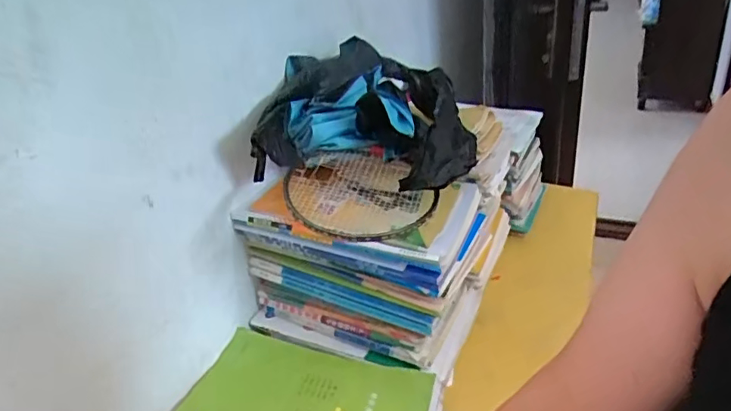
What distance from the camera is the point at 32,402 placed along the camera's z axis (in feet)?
1.646

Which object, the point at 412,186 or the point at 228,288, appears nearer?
the point at 412,186

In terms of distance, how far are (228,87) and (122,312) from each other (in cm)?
40.8

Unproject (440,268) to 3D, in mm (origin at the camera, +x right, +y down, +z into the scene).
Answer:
(92, 77, 663)

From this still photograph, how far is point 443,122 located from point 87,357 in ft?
1.835

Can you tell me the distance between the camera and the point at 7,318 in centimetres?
48.3

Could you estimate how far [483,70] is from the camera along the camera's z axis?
6.811 ft

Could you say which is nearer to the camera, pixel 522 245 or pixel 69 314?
pixel 69 314

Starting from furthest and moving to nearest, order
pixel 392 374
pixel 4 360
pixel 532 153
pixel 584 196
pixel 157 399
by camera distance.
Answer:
1. pixel 584 196
2. pixel 532 153
3. pixel 392 374
4. pixel 157 399
5. pixel 4 360

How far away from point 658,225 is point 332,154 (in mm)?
531

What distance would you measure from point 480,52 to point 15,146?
1.830m

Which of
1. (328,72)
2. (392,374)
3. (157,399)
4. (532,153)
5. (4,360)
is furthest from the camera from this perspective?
(532,153)

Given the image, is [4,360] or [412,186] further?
[412,186]

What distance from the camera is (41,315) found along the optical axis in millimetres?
514

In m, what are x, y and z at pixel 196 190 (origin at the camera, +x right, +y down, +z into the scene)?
(-0.213, -0.019, 0.686)

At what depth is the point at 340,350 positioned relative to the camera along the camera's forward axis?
761 mm

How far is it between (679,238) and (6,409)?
0.534m

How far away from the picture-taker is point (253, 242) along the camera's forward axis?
772 millimetres

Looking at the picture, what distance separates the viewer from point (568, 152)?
147.8 centimetres

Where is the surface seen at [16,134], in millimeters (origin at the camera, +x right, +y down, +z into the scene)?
(-301, -62, 470)

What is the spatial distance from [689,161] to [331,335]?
1.929 feet

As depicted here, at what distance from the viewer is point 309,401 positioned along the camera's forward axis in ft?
2.281

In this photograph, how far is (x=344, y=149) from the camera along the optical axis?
787 millimetres
